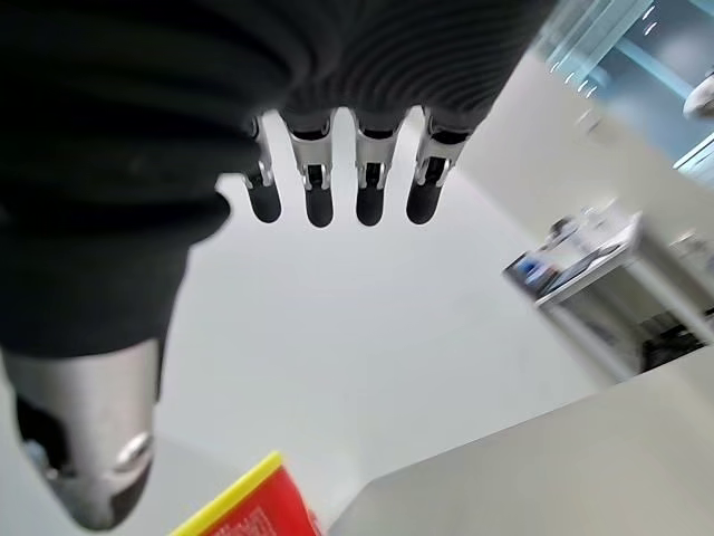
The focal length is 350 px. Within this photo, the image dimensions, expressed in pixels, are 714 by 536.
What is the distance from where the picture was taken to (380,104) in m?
0.08

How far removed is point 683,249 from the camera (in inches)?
52.02

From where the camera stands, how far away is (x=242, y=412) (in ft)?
2.35

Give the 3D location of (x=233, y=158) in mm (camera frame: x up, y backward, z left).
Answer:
(22, -62, 19)

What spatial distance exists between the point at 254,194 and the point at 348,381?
29.38 inches

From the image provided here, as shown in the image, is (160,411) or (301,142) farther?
(160,411)

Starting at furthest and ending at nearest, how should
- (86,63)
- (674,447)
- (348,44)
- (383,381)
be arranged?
(383,381)
(674,447)
(348,44)
(86,63)

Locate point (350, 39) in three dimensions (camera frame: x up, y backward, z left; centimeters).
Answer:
(4.6, -6.6, -0.2)

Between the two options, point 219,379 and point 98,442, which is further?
point 219,379

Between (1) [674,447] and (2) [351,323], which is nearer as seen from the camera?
(1) [674,447]

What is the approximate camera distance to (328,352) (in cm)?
87.7

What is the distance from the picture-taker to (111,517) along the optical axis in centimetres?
7.3

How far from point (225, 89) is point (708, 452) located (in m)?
0.28

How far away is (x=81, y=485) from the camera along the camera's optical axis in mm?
65

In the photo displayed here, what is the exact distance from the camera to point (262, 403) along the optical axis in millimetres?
745

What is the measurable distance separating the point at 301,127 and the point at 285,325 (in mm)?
762

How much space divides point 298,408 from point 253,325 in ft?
0.70

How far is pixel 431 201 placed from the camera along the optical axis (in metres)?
0.17

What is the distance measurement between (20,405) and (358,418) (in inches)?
32.23

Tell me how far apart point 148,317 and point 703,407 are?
0.32 m

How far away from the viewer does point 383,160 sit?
0.505 feet

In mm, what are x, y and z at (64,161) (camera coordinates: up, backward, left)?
(17, -47, 37)

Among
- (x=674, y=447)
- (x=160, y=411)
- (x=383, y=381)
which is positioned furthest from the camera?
(x=383, y=381)
